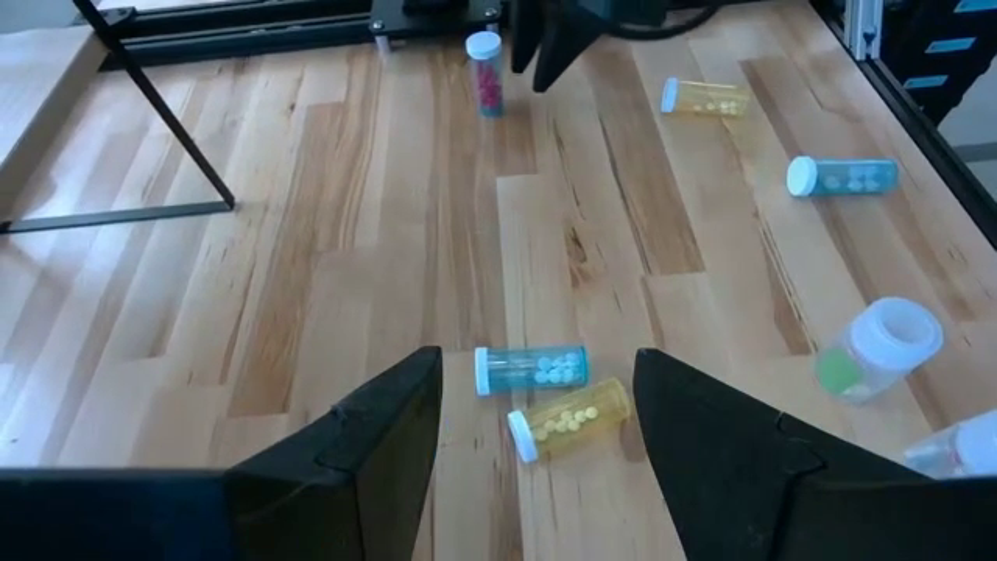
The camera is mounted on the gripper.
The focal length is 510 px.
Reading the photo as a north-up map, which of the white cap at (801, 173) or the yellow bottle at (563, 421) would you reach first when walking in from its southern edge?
the yellow bottle
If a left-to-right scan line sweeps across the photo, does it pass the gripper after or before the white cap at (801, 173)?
before
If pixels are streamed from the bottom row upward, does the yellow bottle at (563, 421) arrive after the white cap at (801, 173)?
no
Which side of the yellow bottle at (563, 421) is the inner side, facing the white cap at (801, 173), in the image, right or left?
right
